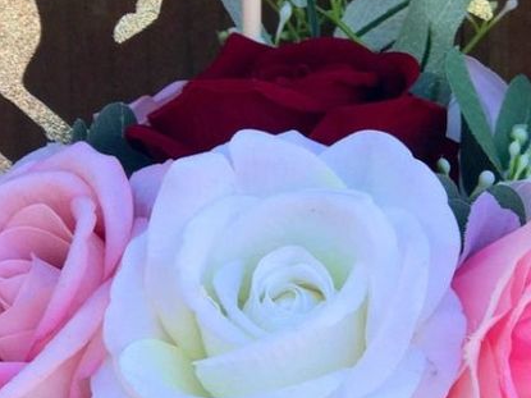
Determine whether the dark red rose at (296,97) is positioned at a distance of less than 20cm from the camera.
No

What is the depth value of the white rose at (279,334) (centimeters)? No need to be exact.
43

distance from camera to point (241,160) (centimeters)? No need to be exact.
46

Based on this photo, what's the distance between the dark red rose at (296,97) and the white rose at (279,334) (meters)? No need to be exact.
0.07

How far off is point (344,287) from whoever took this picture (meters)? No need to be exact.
0.44

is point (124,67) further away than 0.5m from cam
Yes

